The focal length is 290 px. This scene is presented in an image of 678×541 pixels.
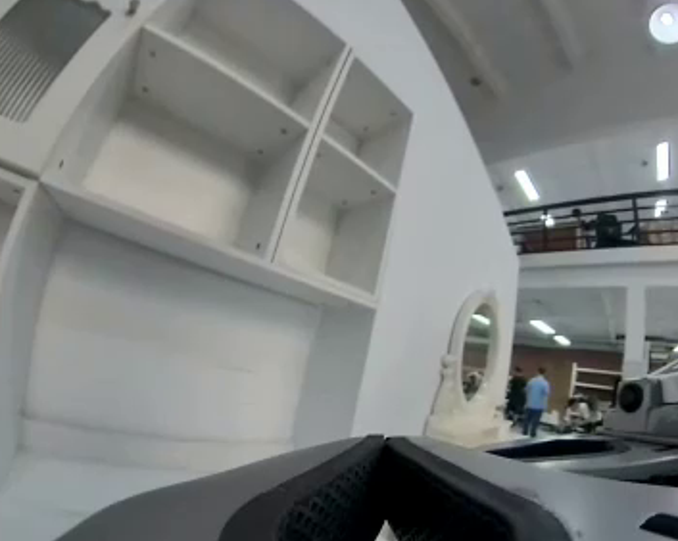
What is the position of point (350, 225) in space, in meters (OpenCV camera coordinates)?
(0.034, -0.141, 0.899)

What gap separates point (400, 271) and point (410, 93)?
2.975 ft

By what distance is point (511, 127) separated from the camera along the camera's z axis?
4.426 meters

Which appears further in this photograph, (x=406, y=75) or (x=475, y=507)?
(x=406, y=75)

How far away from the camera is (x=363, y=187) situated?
799 millimetres

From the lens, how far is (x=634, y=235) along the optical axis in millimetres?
2764

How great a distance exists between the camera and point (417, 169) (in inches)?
50.41

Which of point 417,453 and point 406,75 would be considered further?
point 406,75

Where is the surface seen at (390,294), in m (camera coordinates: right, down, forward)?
(0.199, 0.092, 1.101)

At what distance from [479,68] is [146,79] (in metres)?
5.568

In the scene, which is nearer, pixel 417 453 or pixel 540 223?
pixel 417 453

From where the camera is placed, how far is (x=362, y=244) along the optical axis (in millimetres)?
823

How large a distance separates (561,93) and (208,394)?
6004 mm

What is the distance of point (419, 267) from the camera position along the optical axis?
1237mm

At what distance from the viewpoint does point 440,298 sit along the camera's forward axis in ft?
4.373

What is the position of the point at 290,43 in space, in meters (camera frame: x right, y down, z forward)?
(-0.152, -0.652, 0.730)

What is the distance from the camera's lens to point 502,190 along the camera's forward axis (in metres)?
5.150

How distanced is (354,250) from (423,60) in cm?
135.9

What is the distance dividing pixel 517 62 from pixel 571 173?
2195 mm

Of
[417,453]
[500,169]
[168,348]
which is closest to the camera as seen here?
[417,453]

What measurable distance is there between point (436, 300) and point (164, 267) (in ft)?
3.635

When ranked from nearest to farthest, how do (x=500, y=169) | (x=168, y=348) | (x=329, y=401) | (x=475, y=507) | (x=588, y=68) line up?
(x=475, y=507), (x=168, y=348), (x=329, y=401), (x=588, y=68), (x=500, y=169)

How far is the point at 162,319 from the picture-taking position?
0.633 m
